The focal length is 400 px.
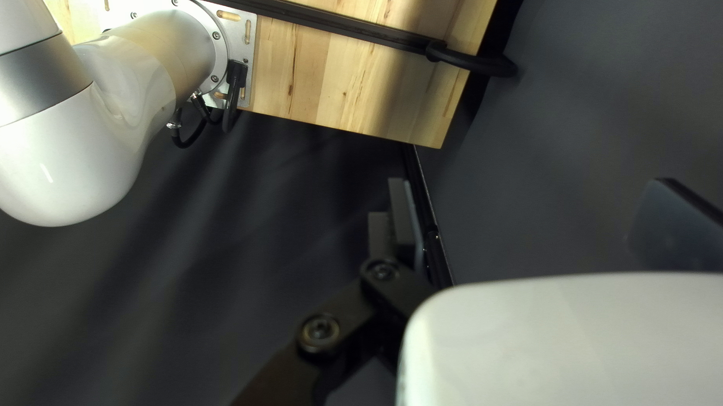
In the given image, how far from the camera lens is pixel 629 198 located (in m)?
0.38

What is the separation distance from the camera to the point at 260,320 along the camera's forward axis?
1.907 feet

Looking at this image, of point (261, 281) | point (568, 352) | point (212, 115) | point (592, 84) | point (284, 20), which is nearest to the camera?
point (568, 352)

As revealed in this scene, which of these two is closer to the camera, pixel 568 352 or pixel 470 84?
pixel 568 352

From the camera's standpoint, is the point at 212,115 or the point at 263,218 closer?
the point at 212,115

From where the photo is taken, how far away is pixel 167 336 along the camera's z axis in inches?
21.31

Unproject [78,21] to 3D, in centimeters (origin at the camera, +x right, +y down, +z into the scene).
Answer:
(-34.7, -22.2, 49.5)

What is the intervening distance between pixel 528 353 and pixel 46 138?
0.995ft

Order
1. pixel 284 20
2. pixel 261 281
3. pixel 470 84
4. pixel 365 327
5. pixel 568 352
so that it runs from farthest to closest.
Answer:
pixel 470 84 > pixel 261 281 > pixel 284 20 > pixel 365 327 > pixel 568 352

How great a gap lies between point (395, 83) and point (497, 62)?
0.13m

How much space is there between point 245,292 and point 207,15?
384 mm

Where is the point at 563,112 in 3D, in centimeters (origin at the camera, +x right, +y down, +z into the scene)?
(24.4, -10.5, 47.7)

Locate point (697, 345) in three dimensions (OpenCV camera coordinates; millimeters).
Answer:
(55, 24, 65)

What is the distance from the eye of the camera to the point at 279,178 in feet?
2.60

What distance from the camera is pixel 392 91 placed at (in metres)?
0.55

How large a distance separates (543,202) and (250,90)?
0.41 m

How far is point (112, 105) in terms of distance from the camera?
0.30 meters

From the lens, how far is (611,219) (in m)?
0.40

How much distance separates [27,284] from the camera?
0.56 meters

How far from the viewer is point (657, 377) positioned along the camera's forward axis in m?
0.06

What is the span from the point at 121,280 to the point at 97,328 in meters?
0.07

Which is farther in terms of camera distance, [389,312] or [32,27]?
[32,27]

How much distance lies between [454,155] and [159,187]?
53.9cm
